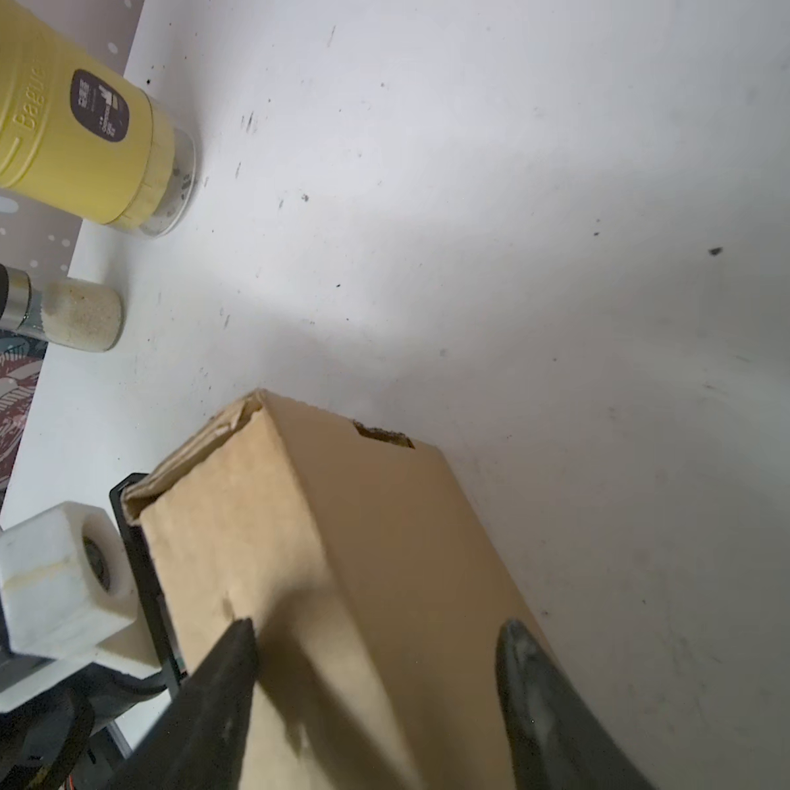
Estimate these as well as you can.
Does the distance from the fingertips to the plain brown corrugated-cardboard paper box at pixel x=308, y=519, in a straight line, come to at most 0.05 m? yes
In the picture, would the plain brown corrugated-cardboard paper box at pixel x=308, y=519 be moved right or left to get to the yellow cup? left
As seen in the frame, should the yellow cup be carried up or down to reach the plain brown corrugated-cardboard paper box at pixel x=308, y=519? down
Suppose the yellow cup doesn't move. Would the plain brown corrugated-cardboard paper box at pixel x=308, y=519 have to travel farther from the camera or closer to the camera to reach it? farther
